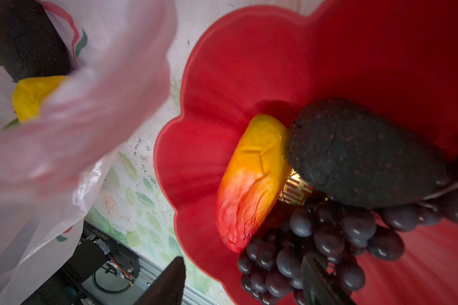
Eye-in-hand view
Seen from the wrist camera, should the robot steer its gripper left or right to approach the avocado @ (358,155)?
right

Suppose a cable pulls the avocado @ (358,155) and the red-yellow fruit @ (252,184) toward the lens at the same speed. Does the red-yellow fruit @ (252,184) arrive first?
no

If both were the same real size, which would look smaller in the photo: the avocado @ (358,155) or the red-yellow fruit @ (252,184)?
the red-yellow fruit

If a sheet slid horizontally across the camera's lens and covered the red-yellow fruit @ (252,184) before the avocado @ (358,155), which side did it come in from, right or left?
left

